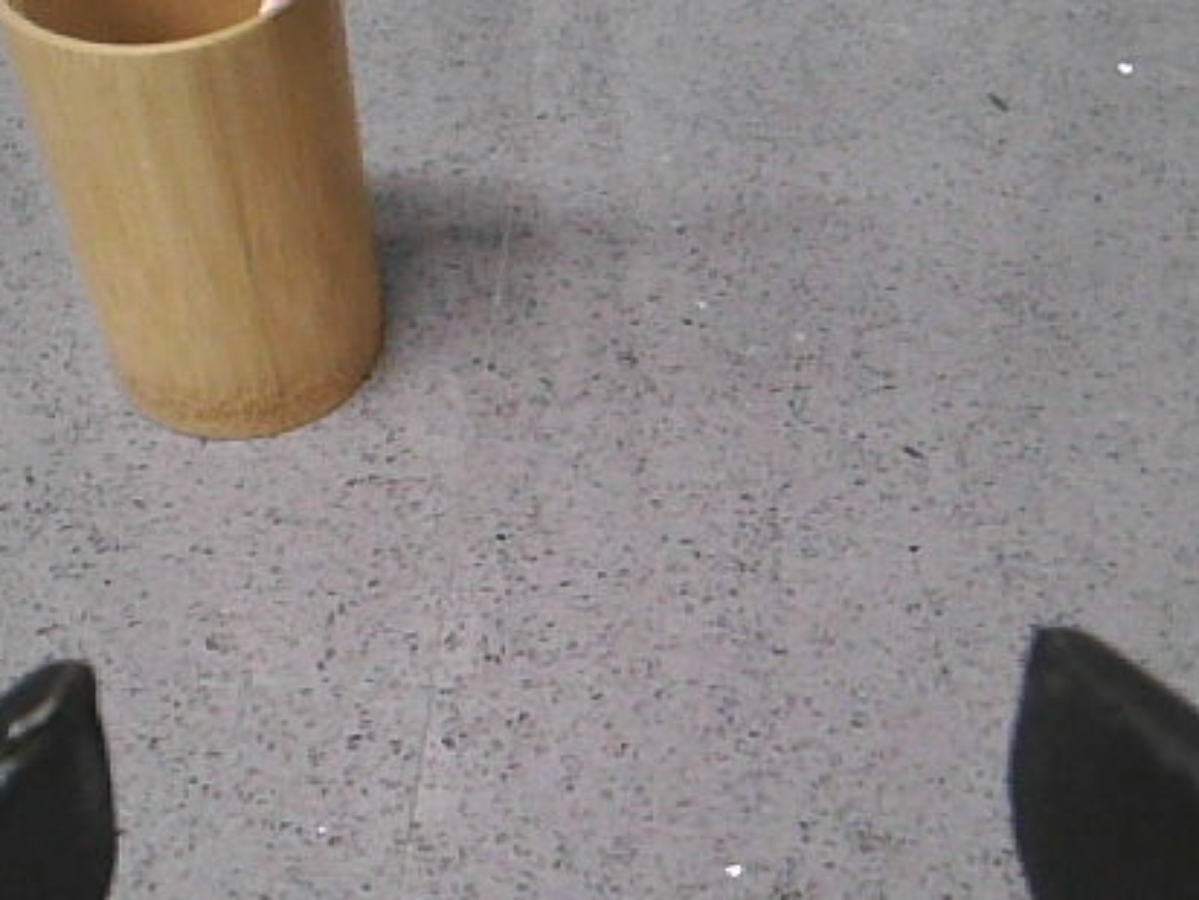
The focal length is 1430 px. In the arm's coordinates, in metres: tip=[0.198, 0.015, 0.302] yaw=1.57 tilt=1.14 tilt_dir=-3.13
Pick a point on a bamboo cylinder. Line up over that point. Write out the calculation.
Bamboo cylinder: pixel (195, 126)
Going straight down, the gripper lands: below the image
Gap right in the image ≈ -0.085 m
Gap up in the image ≈ 0.200 m
Image right, in the arm's axes = (cos(yaw), sin(yaw)) = (cos(1.57), sin(1.57)) = (0.001, 1.000)
Image up, in the arm's axes = (-sin(yaw), cos(yaw)) = (-1.000, 0.001)
Move = gap right × image right + gap up × image up = -0.085 × (0.001, 1.000) + 0.200 × (-1.000, 0.001) = (-0.200, -0.085) m
Goal = tip + move = (0.198, 0.015) + (-0.200, -0.085) = (-0.002, -0.070) m
Distance to move = √((-0.200)² + (-0.085)²) = 0.217 m
Lined up already (within 0.02 m)? 0.217 ≥ 0.02, so no
